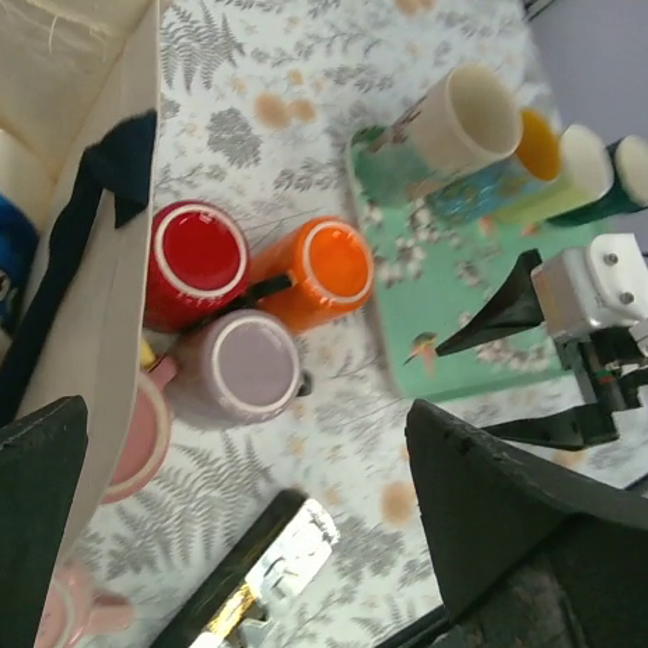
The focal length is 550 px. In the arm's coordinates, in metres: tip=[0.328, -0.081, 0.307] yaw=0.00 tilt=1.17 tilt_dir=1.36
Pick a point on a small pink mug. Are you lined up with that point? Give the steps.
Small pink mug: pixel (77, 612)
Going straight down, the gripper lands at: (68, 455)
Offset right in the picture ≈ -0.005 m
Offset up in the picture ≈ -0.086 m
Picture right, in the arm's axes = (cos(yaw), sin(yaw)) = (cos(0.00), sin(0.00)) = (1.000, 0.000)
Picture up, in the arm's axes = (-sin(yaw), cos(yaw)) = (0.000, 1.000)
Move = offset right × picture right + offset up × picture up = -0.005 × (1.000, 0.000) + (-0.086) × (0.000, 1.000) = (-0.005, -0.086) m
Goal = tip + move = (0.328, -0.081) + (-0.005, -0.086) = (0.323, -0.167) m
Length of the move = √((-0.005)² + (-0.086)²) = 0.086 m
Lined up (within 0.02 m)? 0.086 ≥ 0.02, so no
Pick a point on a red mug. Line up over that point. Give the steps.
Red mug: pixel (199, 245)
Going straight down, the gripper lands at: (68, 455)
Offset right in the picture ≈ 0.064 m
Offset up in the picture ≈ 0.147 m
Picture right, in the arm's axes = (cos(yaw), sin(yaw)) = (cos(0.00), sin(0.00)) = (1.000, 0.000)
Picture up, in the arm's axes = (-sin(yaw), cos(yaw)) = (0.000, 1.000)
Move = offset right × picture right + offset up × picture up = 0.064 × (1.000, 0.000) + 0.147 × (0.000, 1.000) = (0.064, 0.147) m
Goal = tip + move = (0.328, -0.081) + (0.064, 0.147) = (0.392, 0.066) m
Length of the move = √(0.064² + 0.147²) = 0.160 m
Lined up to begin with (within 0.02 m)? 0.160 ≥ 0.02, so no
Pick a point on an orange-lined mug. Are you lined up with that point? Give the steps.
Orange-lined mug: pixel (326, 258)
Going straight down, the gripper lands at: (68, 455)
Offset right in the picture ≈ 0.174 m
Offset up in the picture ≈ 0.160 m
Picture right, in the arm's axes = (cos(yaw), sin(yaw)) = (cos(0.00), sin(0.00)) = (1.000, 0.000)
Picture up, in the arm's axes = (-sin(yaw), cos(yaw)) = (0.000, 1.000)
Move = offset right × picture right + offset up × picture up = 0.174 × (1.000, 0.000) + 0.160 × (0.000, 1.000) = (0.174, 0.160) m
Goal = tip + move = (0.328, -0.081) + (0.174, 0.160) = (0.502, 0.079) m
Length of the move = √(0.174² + 0.160²) = 0.236 m
Lined up (within 0.02 m)? 0.236 ≥ 0.02, so no
